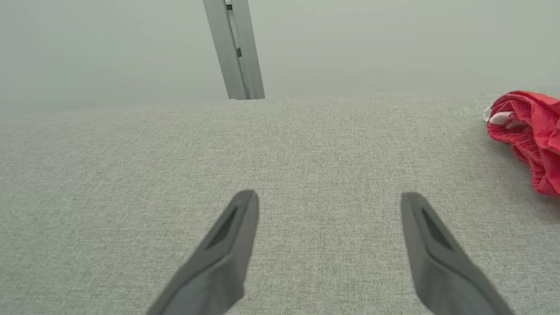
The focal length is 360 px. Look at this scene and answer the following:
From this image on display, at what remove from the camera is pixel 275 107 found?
0.411 m

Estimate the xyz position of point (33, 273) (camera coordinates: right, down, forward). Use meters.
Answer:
(-0.158, 0.074, 0.239)

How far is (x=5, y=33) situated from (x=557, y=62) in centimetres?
108.5

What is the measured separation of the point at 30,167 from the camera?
1.161 ft

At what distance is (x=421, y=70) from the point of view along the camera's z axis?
689 millimetres

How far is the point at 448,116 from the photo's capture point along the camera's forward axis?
34.1 cm

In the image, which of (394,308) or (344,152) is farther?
(344,152)

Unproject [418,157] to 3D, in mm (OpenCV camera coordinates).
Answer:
(113, 0, 285)

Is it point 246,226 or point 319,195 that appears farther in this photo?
point 319,195

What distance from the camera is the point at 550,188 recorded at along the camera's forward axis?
8.33 inches

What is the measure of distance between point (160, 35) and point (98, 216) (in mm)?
533

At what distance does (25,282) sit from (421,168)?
280mm

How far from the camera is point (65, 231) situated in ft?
0.876

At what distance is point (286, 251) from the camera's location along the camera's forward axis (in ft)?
0.729

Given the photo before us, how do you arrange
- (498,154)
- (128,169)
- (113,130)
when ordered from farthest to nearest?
(113,130) > (128,169) > (498,154)

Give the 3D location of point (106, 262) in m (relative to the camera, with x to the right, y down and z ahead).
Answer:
(-0.110, 0.067, 0.236)

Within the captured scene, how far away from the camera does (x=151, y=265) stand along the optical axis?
0.229 meters

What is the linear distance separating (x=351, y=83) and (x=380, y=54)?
79mm

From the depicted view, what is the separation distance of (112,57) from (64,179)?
505 millimetres

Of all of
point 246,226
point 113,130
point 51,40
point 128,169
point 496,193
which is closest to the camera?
point 246,226

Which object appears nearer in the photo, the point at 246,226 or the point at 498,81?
the point at 246,226

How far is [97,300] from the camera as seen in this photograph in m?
0.213

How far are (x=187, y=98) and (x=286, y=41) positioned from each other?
24.7 centimetres
